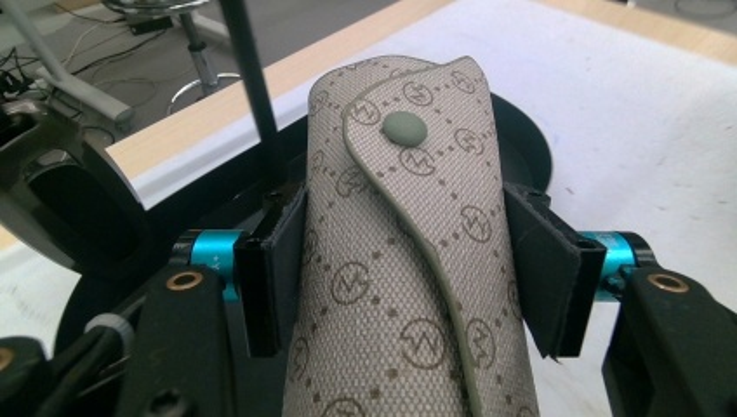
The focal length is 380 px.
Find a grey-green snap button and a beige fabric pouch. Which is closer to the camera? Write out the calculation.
Grey-green snap button: pixel (402, 127), depth ≈ 9.5 cm
Beige fabric pouch: pixel (407, 348), depth ≈ 7.4 cm
Comparison: 7.4 < 9.5
Closer to the camera: beige fabric pouch
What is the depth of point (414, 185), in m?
0.089
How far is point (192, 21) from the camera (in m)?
0.957
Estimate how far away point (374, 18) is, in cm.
43.0
